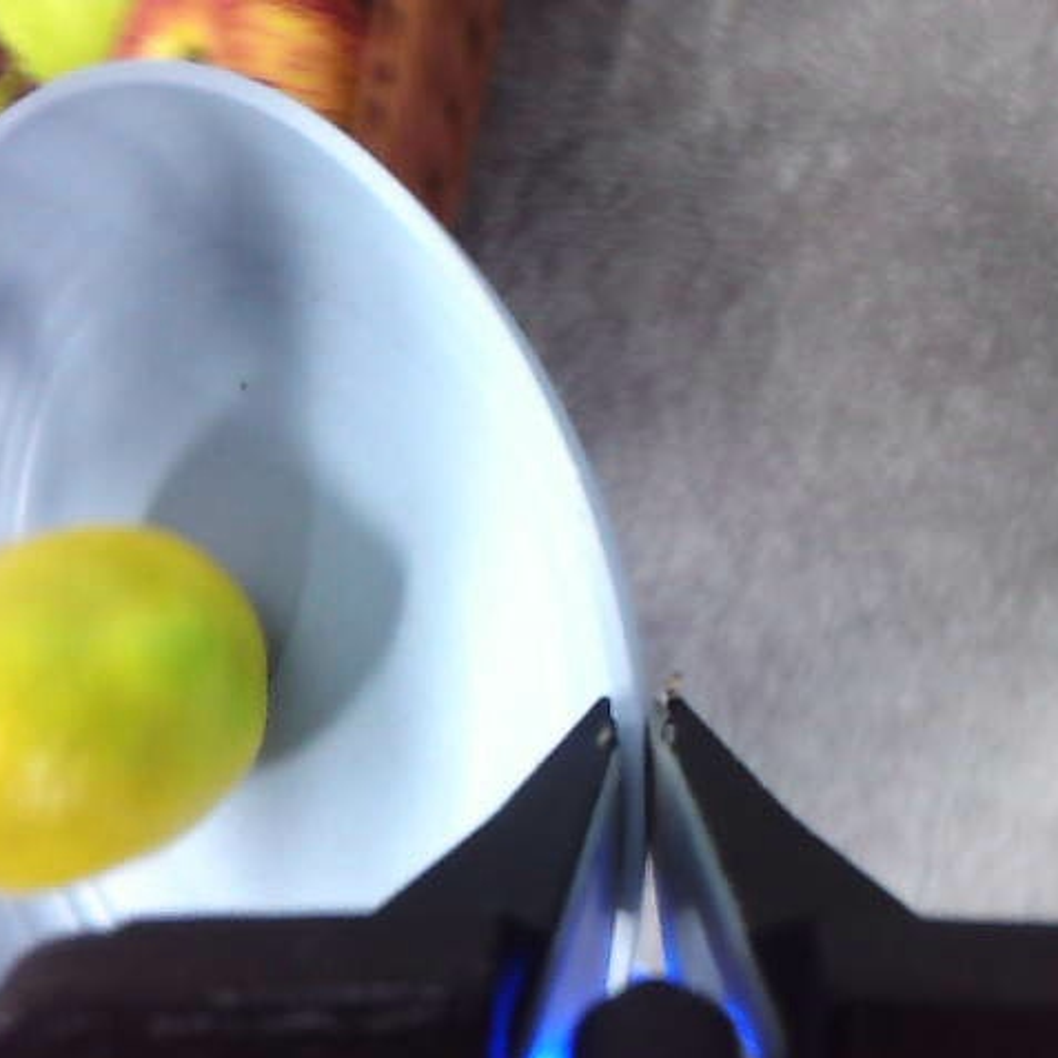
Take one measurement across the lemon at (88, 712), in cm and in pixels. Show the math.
Actual size ~ 5.9 cm
Opposite edges: (88, 529), (88, 872)
Apparent size = 872 - 529 = 343 px
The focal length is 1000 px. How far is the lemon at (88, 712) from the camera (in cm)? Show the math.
Depth = focal length * actual size / apparent size = 1000 * 5.9 / 343 = 17.2 cm
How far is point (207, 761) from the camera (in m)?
0.17
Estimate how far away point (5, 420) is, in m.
0.20
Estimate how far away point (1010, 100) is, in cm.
22.7
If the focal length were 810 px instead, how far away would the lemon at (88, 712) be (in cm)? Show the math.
Depth = focal length * actual size / apparent size = 810 * 5.9 / 343 = 13.9 cm
